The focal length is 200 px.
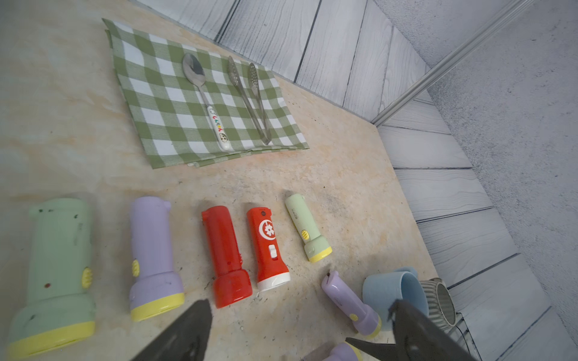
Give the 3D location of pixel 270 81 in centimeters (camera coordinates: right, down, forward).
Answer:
(-6.1, -24.3, 47.8)

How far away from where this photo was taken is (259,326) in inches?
10.79

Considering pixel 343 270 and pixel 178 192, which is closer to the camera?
pixel 178 192

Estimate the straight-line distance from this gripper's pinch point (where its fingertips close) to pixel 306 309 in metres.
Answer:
0.27

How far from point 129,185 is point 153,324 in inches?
6.05

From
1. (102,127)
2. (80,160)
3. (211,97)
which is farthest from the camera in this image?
(211,97)

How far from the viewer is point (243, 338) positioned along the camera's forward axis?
0.26m

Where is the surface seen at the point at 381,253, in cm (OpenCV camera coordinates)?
(21.5, 14.6, 51.3)

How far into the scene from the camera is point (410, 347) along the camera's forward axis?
79 mm

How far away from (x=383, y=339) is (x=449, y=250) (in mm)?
440

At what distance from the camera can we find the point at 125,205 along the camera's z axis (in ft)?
0.79

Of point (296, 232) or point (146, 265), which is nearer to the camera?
point (146, 265)

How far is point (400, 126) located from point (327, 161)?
1.511 ft

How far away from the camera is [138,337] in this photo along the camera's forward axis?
20.2 centimetres

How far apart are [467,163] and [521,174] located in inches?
4.95

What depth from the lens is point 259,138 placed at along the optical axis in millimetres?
408

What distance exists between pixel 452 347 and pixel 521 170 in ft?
2.54

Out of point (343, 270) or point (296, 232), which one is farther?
point (343, 270)

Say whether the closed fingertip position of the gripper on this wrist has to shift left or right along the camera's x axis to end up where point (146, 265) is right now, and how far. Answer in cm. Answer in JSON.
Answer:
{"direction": "left", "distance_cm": 15.2}

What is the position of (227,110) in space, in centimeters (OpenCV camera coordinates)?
(-12.9, -14.3, 38.2)

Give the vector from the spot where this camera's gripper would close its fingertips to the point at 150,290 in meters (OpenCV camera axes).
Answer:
(-0.141, 0.038, 0.098)

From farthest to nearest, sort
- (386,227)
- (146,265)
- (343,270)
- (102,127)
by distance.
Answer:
(386,227)
(343,270)
(102,127)
(146,265)

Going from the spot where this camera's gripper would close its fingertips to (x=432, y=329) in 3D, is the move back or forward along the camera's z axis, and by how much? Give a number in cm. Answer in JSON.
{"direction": "back", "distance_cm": 2.3}

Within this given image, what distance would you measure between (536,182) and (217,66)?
0.84 meters

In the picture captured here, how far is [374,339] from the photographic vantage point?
0.39 meters

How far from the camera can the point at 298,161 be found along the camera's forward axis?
46.1 cm

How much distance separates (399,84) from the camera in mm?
733
